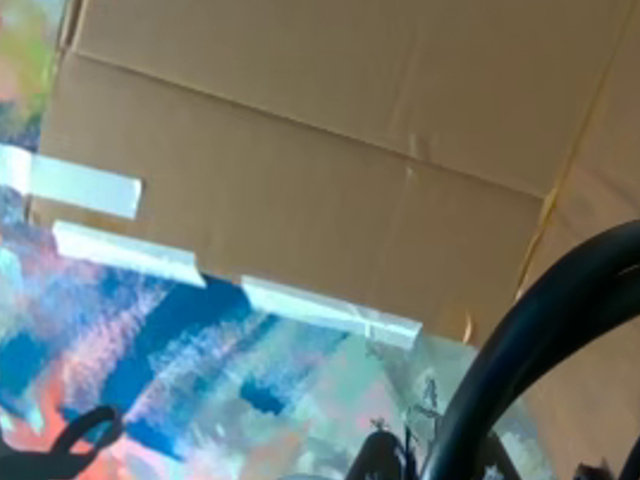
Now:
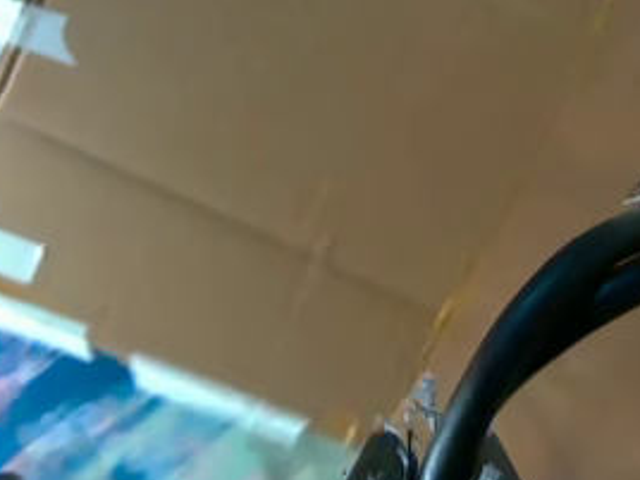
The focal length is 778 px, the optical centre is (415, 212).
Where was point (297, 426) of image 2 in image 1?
[412, 330]
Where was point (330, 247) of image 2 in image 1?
[424, 146]
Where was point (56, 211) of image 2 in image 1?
[146, 144]
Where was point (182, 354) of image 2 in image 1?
[291, 271]
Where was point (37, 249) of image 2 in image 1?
[135, 184]
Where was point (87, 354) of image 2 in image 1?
[200, 280]
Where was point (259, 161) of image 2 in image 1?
[339, 65]
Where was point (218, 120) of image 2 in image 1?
[291, 28]
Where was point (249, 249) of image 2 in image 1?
[342, 158]
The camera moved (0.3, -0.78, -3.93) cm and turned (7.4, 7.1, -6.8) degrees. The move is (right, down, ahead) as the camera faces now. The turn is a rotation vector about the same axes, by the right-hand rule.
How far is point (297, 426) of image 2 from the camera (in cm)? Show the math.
Same point in image 1: (412, 330)
Lens distortion: small
Without the rotation = (412, 330) rotated by (-7.4, -7.1, 6.8) degrees = (293, 430)
Disparity in x = 293 - 297 = -4 px, too small to triangulate
Depth ≈ 100.2 cm
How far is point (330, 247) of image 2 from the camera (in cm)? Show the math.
Same point in image 1: (424, 146)
Lens distortion: small
Without the rotation = (424, 146) rotated by (-7.4, -7.1, 6.8) degrees = (329, 242)
Disparity in y = 242 - 247 = -5 px, too small to triangulate
Depth ≈ 96.4 cm
